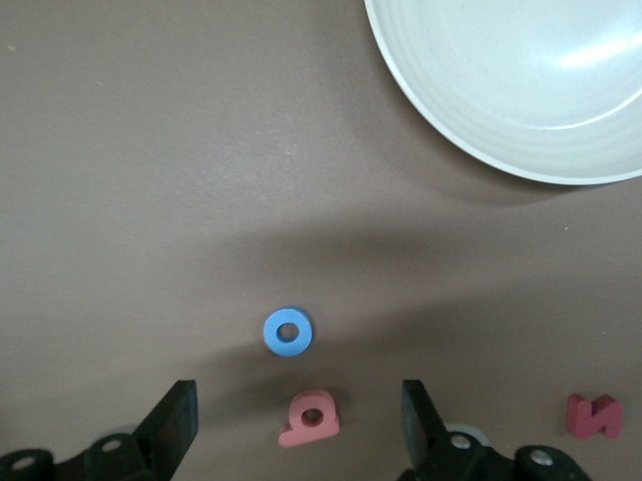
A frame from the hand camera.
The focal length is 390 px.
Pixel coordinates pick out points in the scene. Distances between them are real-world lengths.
Question: How far is it from the point at column 539, row 293 over to the point at column 435, row 119?
Answer: ~0.111 m.

Question: distance from camera to the point at column 553, row 408?
Answer: ~0.215 m.

Question: Determine whether the point at column 539, row 293 is positioned at a distance of less than 0.1 m from the camera. Reply YES or NO.
Answer: NO.

Question: how far apart the point at column 553, row 408 and the point at column 162, row 268
Answer: ~0.227 m.

